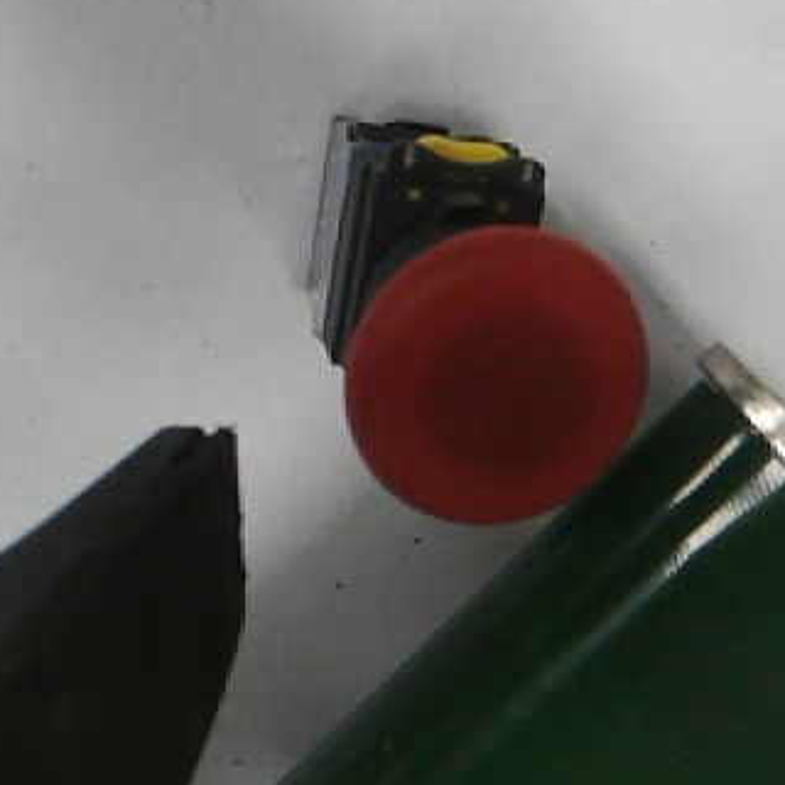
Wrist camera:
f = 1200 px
1. How broad is the red button?
1.5 in.
2. What's the range from the camera to the red button?
5.7 in.
